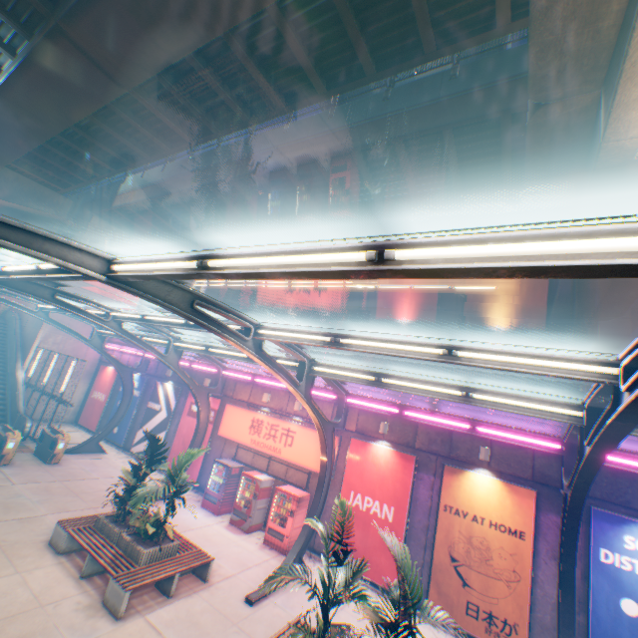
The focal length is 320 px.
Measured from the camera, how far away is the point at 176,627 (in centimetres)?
729

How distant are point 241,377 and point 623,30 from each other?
1586 centimetres

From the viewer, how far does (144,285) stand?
18.7 ft

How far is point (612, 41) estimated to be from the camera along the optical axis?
20.6ft

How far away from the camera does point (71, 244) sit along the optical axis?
471 centimetres

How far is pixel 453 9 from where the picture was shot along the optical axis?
26.1ft

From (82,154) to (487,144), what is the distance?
20208 mm

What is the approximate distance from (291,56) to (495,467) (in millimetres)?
14648

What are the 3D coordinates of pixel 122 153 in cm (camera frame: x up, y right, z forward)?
(876, -1039, 1683)

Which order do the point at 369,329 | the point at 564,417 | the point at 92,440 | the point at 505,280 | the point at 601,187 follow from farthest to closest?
the point at 369,329 → the point at 92,440 → the point at 505,280 → the point at 601,187 → the point at 564,417

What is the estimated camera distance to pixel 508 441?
31.6 feet

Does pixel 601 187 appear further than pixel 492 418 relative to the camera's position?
No

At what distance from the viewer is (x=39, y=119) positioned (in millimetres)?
12977

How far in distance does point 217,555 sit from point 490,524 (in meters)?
8.86

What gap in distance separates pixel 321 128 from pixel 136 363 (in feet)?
60.7

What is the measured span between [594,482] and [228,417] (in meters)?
14.4

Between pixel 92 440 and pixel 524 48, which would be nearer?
pixel 524 48

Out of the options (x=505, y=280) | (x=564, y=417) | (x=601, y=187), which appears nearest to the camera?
(x=564, y=417)

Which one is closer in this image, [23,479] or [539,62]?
[539,62]

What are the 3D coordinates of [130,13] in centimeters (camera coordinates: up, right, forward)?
(781, -483, 816)

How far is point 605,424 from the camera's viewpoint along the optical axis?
4824 millimetres

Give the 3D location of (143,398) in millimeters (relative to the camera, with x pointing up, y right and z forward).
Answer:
(-5140, -11410, 20688)

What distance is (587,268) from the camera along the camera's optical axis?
1955mm
